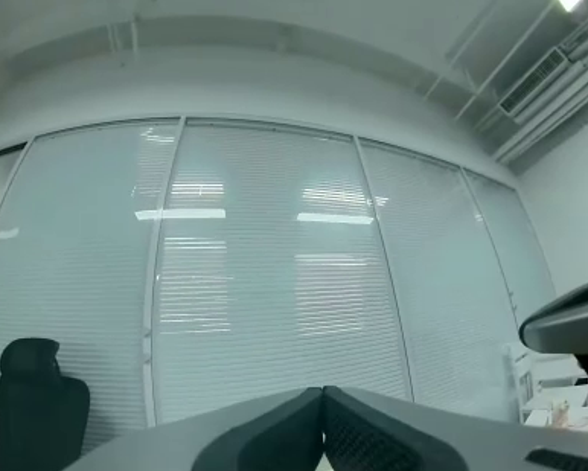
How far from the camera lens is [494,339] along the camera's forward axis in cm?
107.3

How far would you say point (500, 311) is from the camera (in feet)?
3.93

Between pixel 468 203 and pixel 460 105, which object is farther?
pixel 460 105

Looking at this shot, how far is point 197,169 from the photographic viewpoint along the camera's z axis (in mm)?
1217

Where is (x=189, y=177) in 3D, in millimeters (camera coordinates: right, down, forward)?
(-541, -311, 1184)

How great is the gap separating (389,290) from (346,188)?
652 mm

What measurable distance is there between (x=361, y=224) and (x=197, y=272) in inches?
34.25

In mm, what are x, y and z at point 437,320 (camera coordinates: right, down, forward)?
(792, 449, 1050)

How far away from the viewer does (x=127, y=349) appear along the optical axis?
0.74 meters

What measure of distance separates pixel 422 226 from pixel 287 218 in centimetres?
88.6

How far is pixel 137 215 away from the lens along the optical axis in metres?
1.02

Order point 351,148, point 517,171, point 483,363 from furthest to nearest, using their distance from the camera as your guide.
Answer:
point 517,171, point 351,148, point 483,363

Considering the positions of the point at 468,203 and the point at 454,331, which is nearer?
the point at 454,331

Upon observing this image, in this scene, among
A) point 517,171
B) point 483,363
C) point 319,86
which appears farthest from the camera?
point 517,171

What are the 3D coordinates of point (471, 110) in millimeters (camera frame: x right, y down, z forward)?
(2351, -1872, 2555)

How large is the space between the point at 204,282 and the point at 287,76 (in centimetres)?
184.2

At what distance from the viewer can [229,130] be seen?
1418 millimetres

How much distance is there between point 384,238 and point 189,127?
134.7cm

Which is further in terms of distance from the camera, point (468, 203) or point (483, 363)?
point (468, 203)

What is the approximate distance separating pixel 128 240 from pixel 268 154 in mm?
865

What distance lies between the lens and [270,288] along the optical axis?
3.200 ft

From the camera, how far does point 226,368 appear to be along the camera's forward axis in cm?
78.2

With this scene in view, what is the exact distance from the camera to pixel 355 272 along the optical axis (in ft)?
3.60
